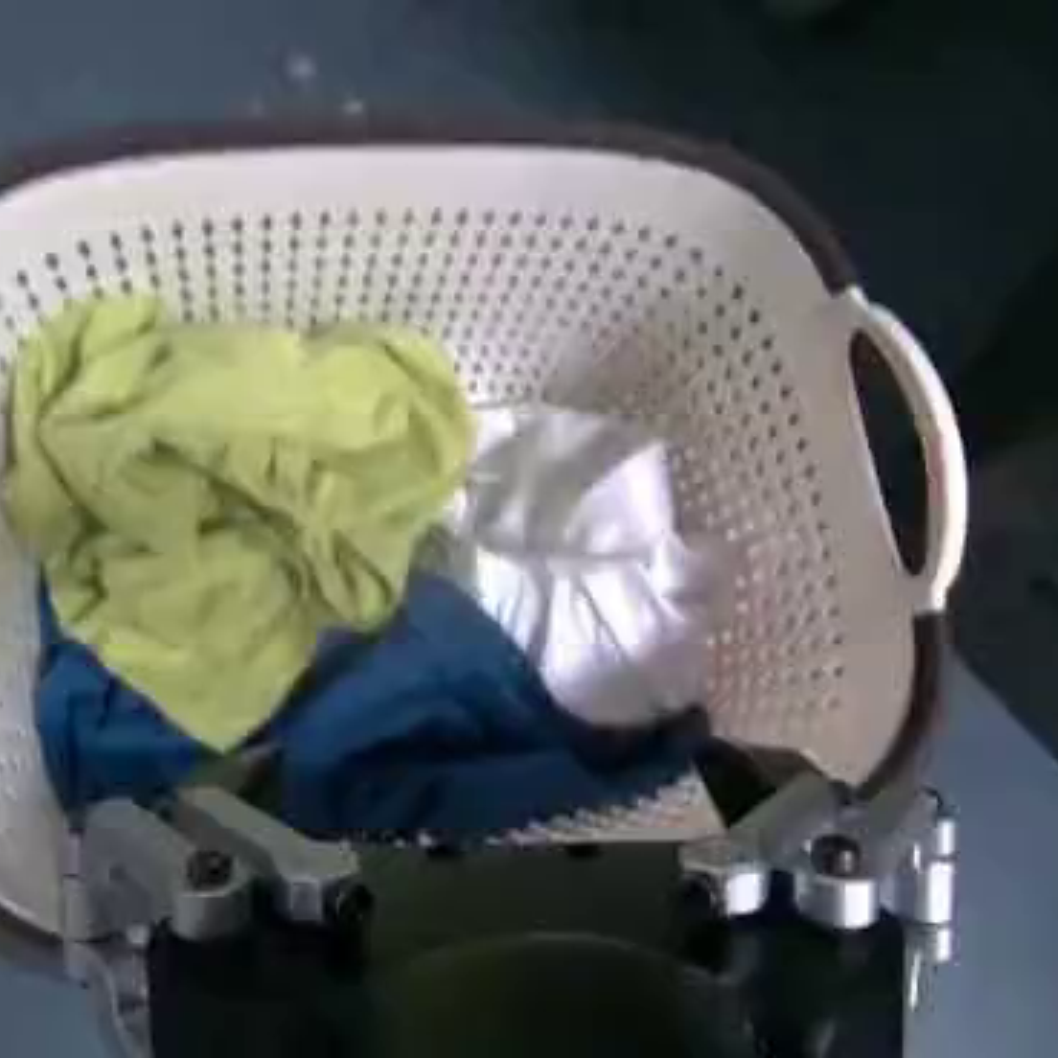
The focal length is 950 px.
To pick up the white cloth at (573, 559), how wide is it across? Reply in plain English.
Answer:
The white cloth at (573, 559): about 15.0 cm.
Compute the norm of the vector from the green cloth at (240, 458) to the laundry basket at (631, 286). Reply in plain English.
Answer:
About 21.2 cm, straight-line.
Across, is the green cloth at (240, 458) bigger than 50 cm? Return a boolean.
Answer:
False
